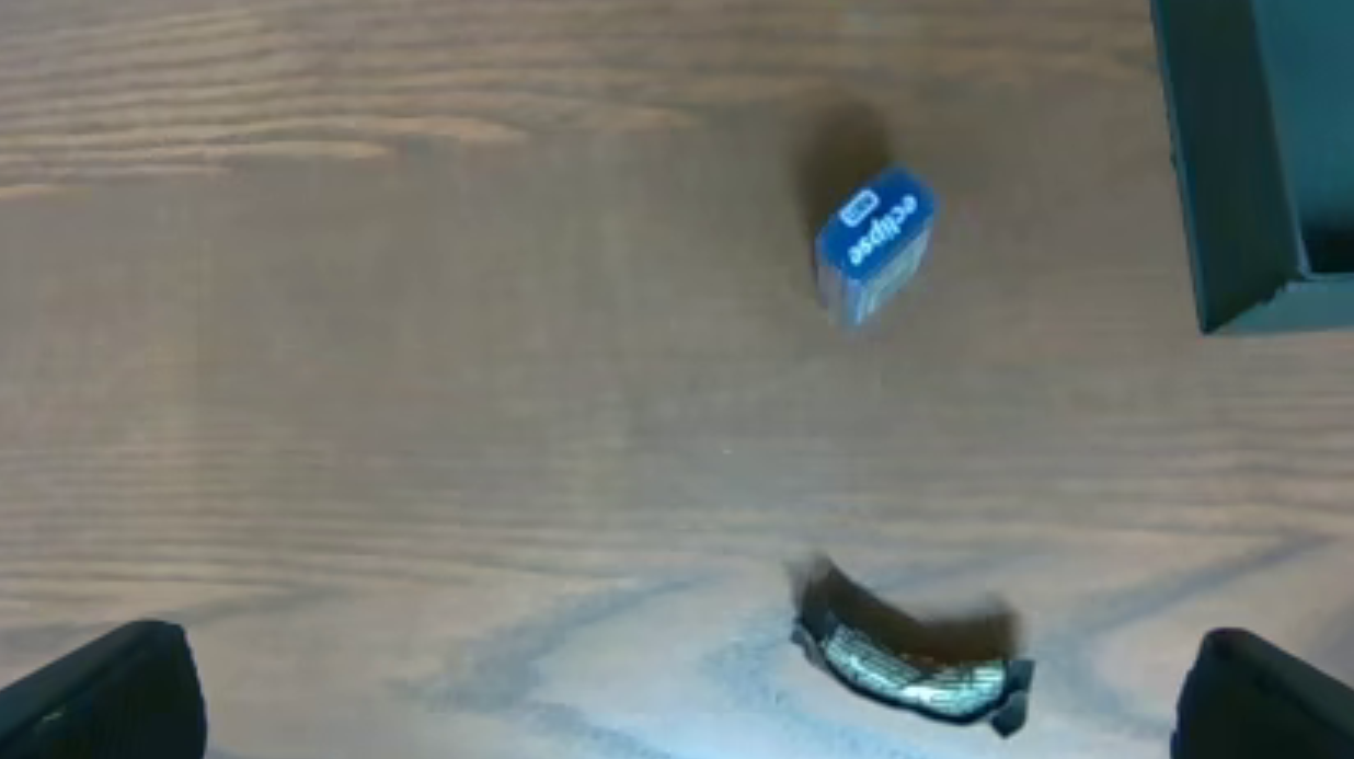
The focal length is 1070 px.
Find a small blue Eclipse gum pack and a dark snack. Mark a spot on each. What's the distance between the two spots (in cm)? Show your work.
Small blue Eclipse gum pack: pixel (872, 241), depth: about 33.8 cm
Dark snack: pixel (938, 668), depth: about 35.3 cm
Offset in the image plane: about 14.3 cm
Depth offset = 35.3 - 33.8 = 1.5 cm
Distance = sqrt(offset in the image plane^2 + depth offset^2) = sqrt(14.3^2 + 1.5^2) = 14.4 cm
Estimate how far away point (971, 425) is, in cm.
39.7
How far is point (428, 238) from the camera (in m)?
0.445
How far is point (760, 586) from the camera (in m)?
0.395
